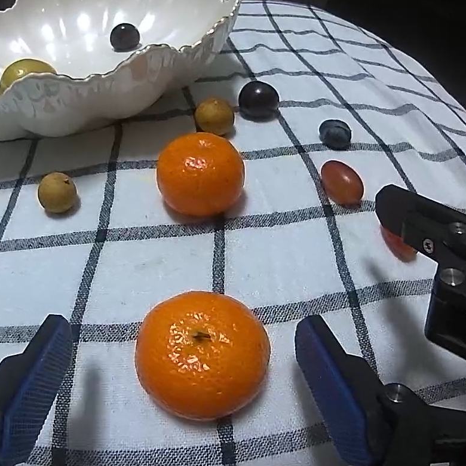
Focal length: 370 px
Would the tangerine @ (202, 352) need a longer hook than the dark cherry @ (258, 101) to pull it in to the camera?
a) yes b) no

b)

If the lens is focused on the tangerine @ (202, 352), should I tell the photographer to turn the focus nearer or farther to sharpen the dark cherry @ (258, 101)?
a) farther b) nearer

a)

